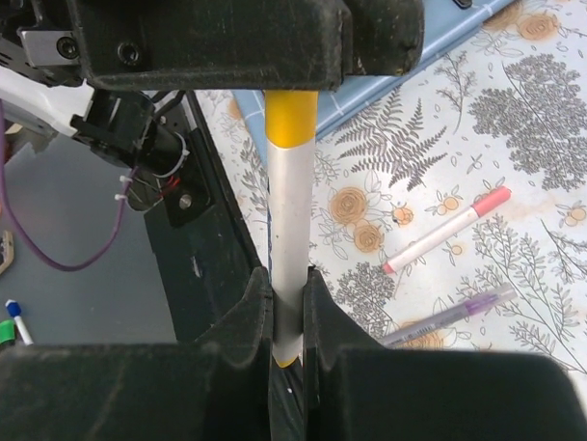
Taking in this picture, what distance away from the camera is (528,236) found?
304 millimetres

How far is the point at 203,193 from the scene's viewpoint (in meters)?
0.483

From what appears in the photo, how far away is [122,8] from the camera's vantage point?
10.3 cm

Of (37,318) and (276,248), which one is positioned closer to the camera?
(276,248)

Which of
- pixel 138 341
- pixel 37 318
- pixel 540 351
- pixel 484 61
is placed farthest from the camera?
pixel 37 318

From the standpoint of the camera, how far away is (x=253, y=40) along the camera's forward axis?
74mm

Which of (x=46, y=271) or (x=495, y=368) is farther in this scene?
(x=46, y=271)

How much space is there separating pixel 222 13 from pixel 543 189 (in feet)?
1.048

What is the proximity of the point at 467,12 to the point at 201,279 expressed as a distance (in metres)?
0.401

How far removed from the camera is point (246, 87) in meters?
0.079

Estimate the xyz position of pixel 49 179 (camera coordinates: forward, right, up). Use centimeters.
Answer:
(67.6, -43.7, 7.2)

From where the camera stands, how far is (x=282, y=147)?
3.69 inches

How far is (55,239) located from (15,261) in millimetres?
110

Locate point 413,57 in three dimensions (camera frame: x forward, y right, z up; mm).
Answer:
(70, 22, 30)

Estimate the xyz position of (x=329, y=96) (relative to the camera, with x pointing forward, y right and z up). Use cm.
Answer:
(42.5, 4.0, 13.9)

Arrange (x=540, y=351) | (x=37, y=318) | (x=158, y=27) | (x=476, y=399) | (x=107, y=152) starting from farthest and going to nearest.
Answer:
(x=37, y=318), (x=107, y=152), (x=540, y=351), (x=158, y=27), (x=476, y=399)

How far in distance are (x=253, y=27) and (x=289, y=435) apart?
1.205 ft

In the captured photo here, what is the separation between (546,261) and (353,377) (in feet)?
1.069

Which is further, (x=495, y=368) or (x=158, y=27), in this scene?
(x=158, y=27)

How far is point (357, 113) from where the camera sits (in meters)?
0.412

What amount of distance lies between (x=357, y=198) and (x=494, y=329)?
0.170m

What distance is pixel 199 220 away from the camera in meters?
0.478

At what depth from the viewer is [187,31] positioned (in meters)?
0.090
